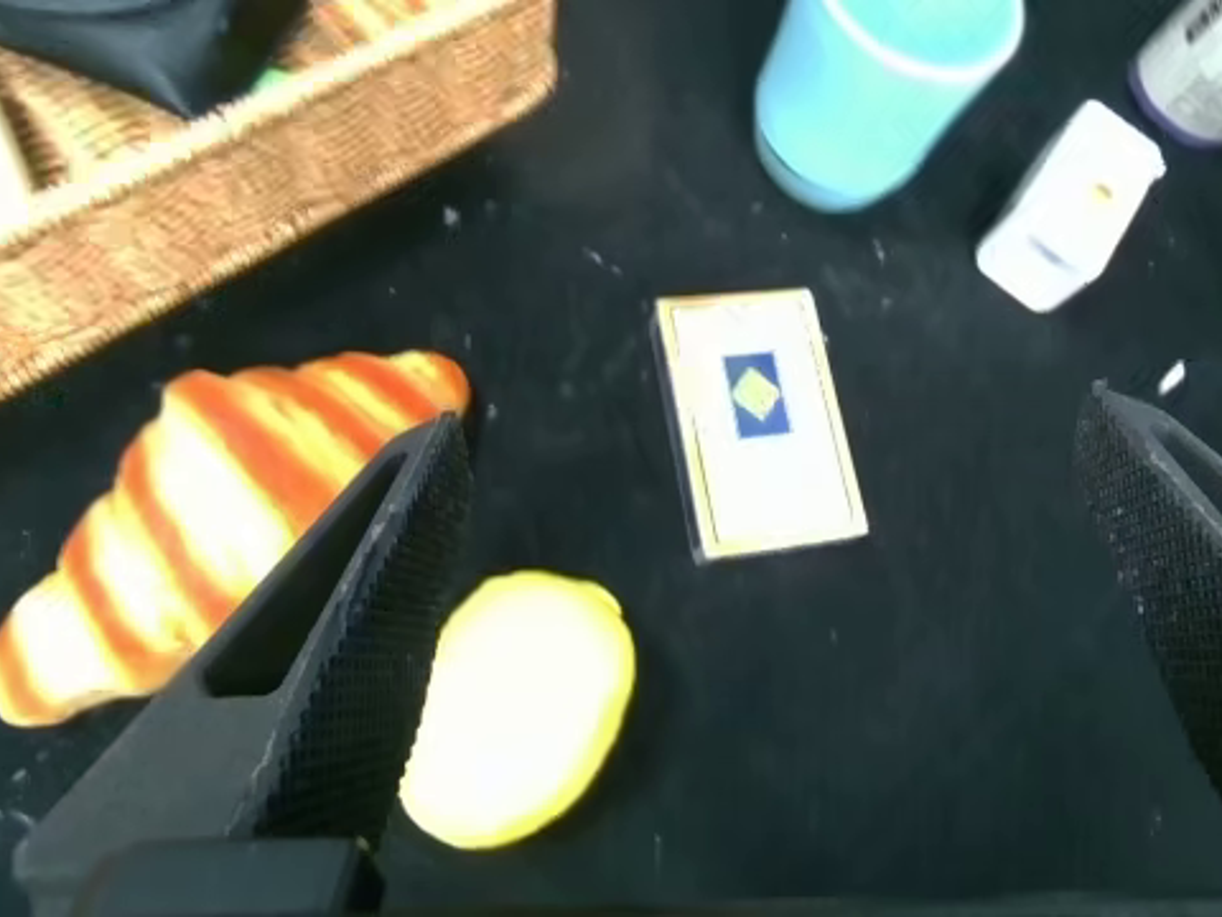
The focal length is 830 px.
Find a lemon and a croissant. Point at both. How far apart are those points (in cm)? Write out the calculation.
Lemon: pixel (535, 650), depth ≈ 22.4 cm
Croissant: pixel (258, 441), depth ≈ 22.8 cm
Offset across the image ≈ 9.7 cm
Depth offset = 22.8 − 22.4 = 0.4 cm
Straight-line distance = √(offset across the image² + depth offset²) = √(9.7² + 0.4²) = 9.7 cm
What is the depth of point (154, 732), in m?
0.065
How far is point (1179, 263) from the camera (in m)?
0.398
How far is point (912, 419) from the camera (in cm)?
33.5
